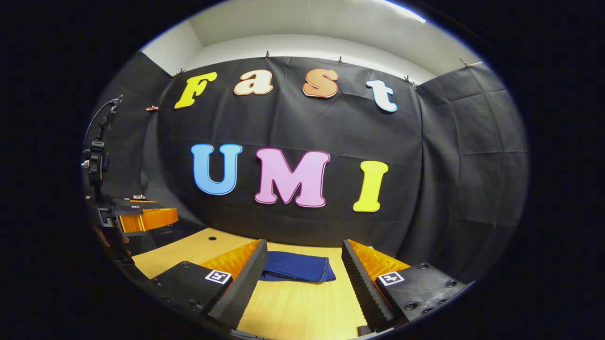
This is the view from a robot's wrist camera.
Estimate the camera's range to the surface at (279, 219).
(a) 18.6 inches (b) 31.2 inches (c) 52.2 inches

b

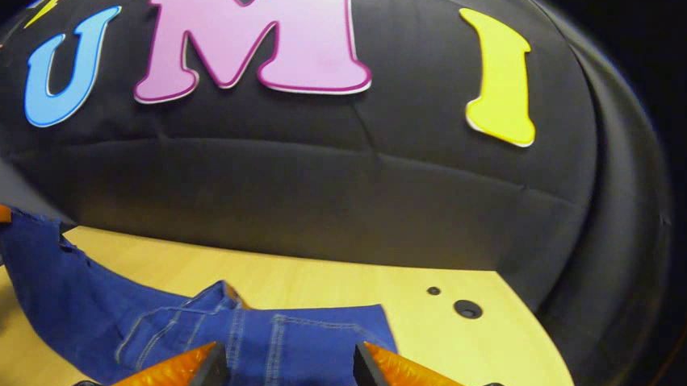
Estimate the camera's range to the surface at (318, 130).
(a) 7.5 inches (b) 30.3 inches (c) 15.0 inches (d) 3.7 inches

c

